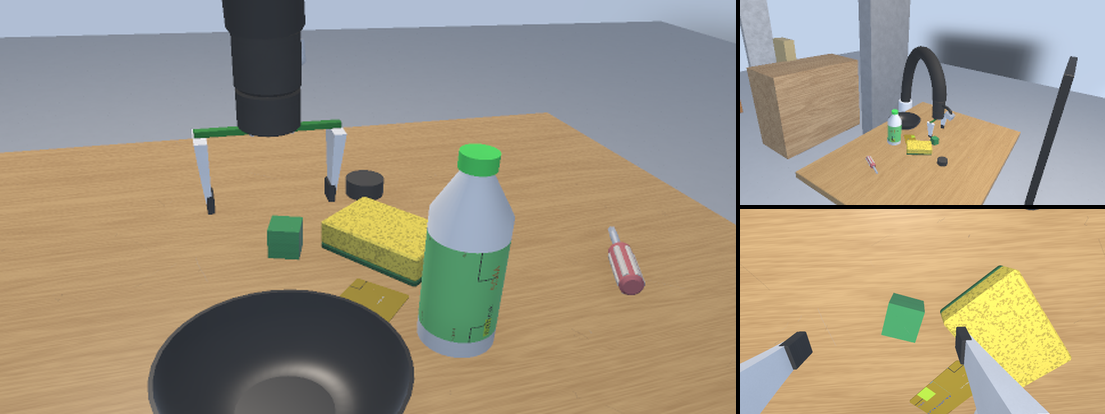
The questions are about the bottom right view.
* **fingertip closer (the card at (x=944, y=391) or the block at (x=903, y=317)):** The block.
